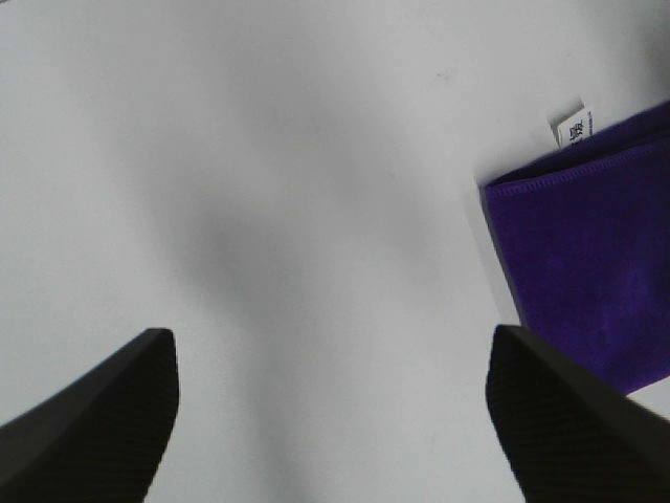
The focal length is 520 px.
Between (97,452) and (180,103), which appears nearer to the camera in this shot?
(97,452)

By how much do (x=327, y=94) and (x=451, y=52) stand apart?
3.02 inches

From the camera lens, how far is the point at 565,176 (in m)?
0.295

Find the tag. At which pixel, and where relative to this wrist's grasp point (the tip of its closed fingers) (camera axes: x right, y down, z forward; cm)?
(571, 126), offset (14.0, -9.2, 18.6)

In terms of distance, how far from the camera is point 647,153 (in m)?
0.306

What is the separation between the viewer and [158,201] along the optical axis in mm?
278

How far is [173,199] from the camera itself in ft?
0.916

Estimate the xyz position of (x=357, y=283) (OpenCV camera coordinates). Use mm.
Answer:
(14, 31, 291)

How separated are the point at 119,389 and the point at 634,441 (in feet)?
0.267

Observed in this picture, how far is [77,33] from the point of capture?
0.899ft

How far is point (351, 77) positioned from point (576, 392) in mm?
235

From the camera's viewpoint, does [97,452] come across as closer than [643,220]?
Yes

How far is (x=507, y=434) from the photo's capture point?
0.366 ft

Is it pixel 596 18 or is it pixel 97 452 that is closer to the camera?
pixel 97 452

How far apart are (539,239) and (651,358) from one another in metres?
0.105

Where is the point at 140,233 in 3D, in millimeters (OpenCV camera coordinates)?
(-103, 2, 277)

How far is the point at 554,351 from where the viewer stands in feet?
0.343

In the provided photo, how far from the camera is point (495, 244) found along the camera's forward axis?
11.80 inches
